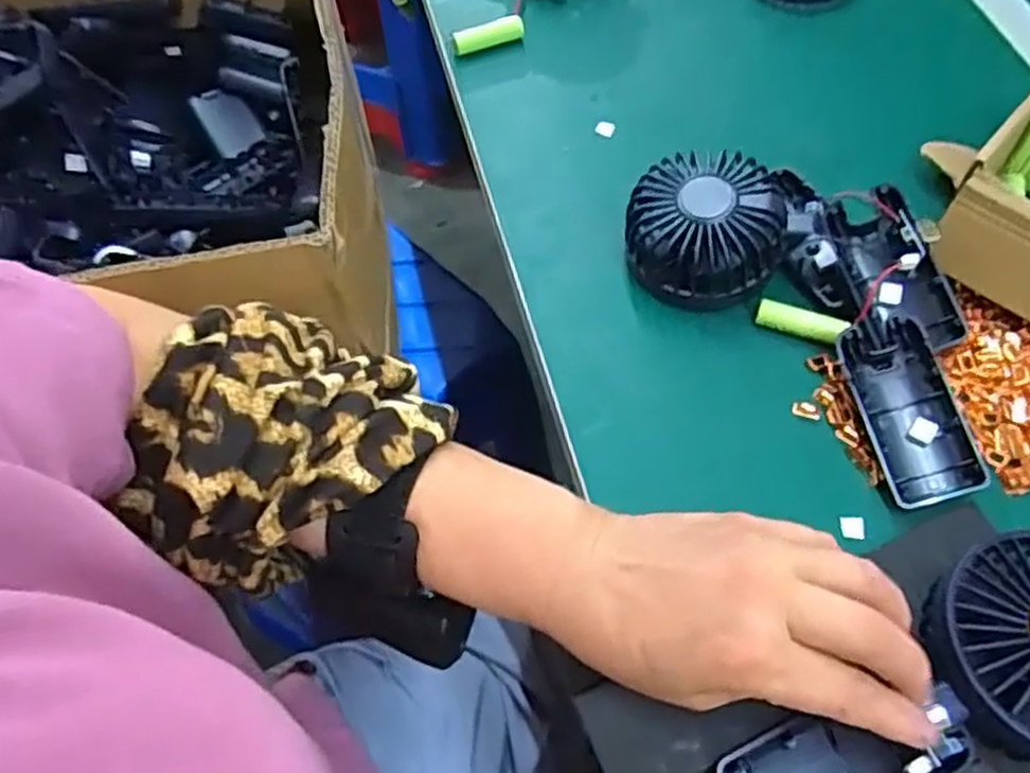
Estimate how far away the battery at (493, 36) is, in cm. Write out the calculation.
Opposite edges: (453, 47), (523, 25)
Physical size ≈ 5.1 cm
Apparent size = √((523 - 453)² + (47 - 25)²) = 73 px
Focal length ≈ 800 px
Depth = focal length · physical size / apparent size = 800 · 5.1 / 73 = 55.9 cm
